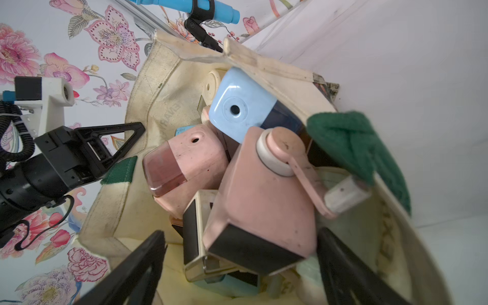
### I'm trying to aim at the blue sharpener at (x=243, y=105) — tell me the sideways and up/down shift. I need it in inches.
right by 0.1 inches / up by 2.1 inches

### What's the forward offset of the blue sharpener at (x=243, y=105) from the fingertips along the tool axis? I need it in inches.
3.1 inches

